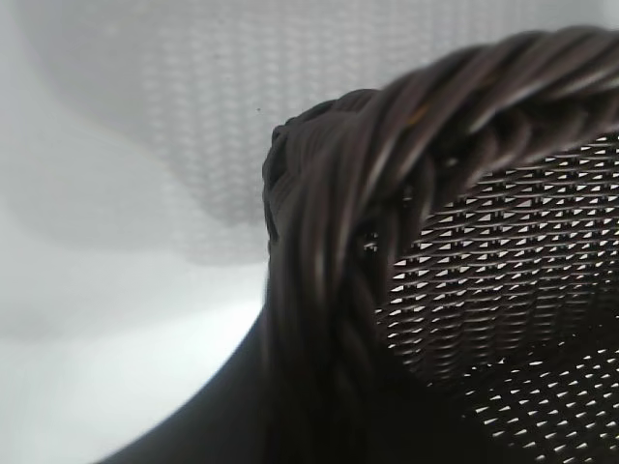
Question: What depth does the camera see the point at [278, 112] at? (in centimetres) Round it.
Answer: 23 centimetres

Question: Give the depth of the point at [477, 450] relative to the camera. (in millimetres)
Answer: 63 millimetres

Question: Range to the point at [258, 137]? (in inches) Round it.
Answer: 9 inches

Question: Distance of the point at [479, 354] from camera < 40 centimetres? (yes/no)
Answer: yes

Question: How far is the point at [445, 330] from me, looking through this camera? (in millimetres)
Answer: 204 millimetres

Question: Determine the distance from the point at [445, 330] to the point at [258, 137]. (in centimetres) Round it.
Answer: 12 centimetres

